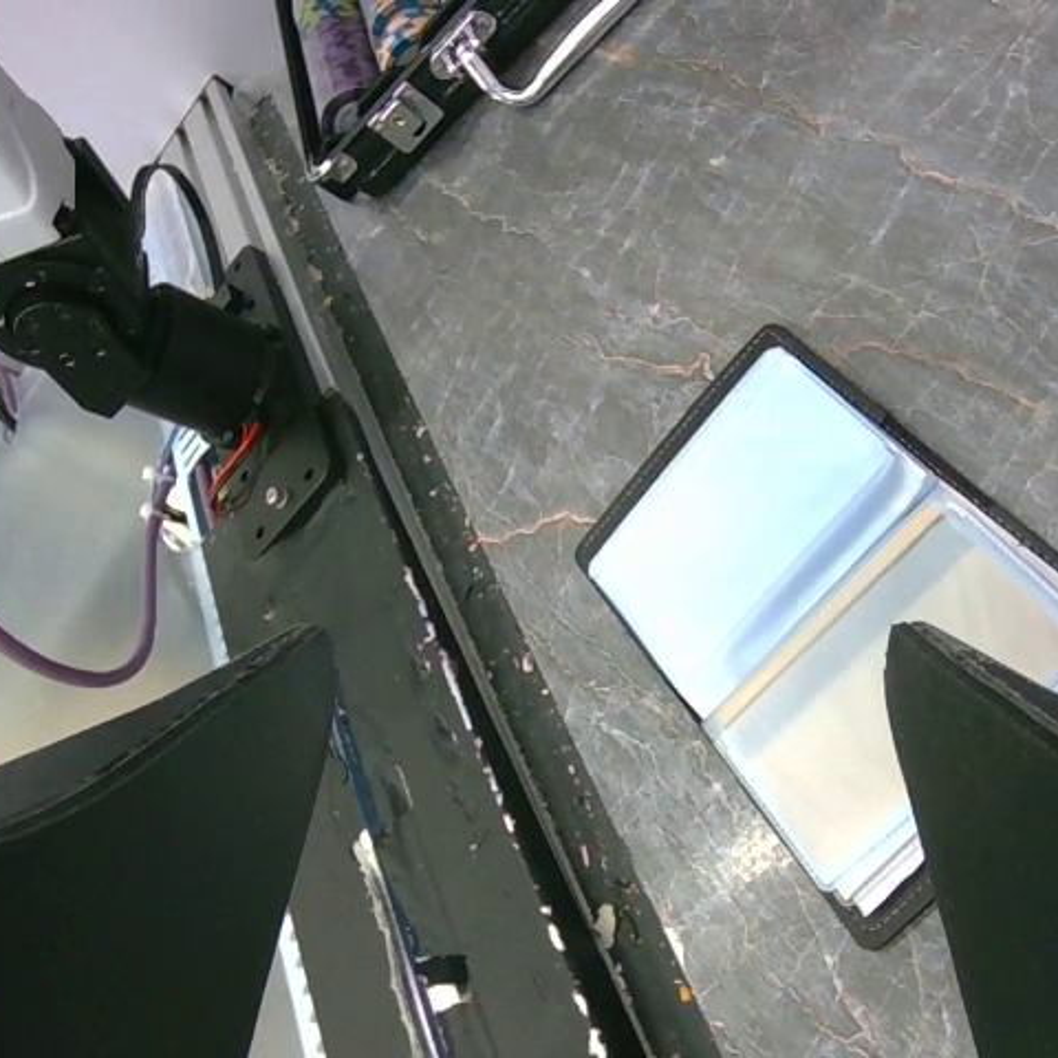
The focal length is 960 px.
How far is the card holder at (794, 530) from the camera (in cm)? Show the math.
Actual size ≈ 10.0 cm
Edges: (710, 742), (980, 494)
Apparent size = √((980 - 710)² + (742 - 494)²) = 367 px
Depth = focal length × actual size / apparent size = 960 × 10.0 / 367 = 26.2 cm
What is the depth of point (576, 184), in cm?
39.4
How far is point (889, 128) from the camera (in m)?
0.303
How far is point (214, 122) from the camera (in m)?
0.645
